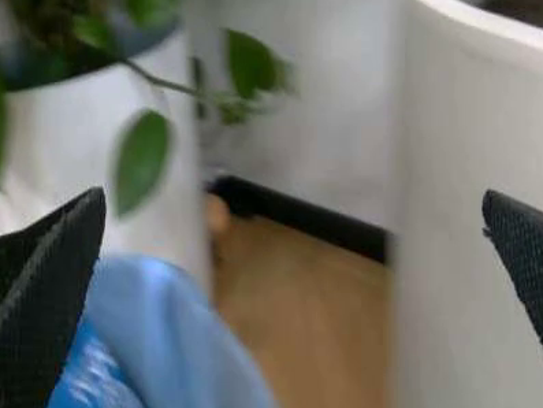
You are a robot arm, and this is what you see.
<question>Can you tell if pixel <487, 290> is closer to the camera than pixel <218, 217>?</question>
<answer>yes</answer>
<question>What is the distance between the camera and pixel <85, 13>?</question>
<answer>approximately 0.644 m</answer>
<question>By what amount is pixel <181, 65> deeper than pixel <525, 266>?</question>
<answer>approximately 0.608 m</answer>
